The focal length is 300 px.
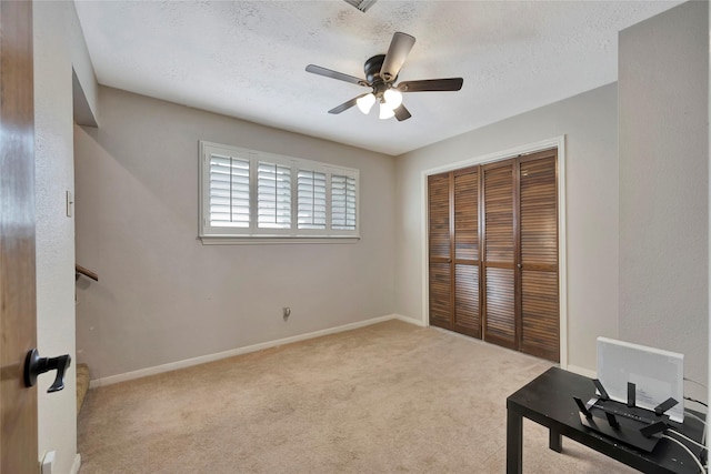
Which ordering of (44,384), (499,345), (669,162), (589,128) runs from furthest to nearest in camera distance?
(499,345), (589,128), (669,162), (44,384)

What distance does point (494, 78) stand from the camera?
2.46 meters

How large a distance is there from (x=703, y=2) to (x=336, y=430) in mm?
3232

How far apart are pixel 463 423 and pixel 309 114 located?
3009mm

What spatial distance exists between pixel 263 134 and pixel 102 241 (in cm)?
184

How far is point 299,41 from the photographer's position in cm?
200

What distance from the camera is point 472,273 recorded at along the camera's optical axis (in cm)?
366

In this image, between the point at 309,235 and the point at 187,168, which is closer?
the point at 187,168

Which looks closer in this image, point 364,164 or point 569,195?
point 569,195

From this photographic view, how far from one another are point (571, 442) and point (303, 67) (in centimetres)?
309

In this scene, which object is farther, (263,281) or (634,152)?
(263,281)

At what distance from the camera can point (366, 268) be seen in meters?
4.32

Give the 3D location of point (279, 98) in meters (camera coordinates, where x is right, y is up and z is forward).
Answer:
(-0.70, 1.28, 2.78)

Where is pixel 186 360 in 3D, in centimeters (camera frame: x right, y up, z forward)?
(-164, -119, 291)

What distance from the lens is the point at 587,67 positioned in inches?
90.6

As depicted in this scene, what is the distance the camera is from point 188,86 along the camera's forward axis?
101 inches

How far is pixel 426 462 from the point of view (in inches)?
65.9

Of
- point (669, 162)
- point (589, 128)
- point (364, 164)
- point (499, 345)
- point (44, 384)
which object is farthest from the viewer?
point (364, 164)

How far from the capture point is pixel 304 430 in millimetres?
1951

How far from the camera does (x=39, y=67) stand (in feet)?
3.56

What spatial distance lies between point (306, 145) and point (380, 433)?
10.2 ft

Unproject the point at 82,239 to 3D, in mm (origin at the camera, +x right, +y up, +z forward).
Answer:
(-2251, -18, 2492)

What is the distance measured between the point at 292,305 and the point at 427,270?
1.89 meters
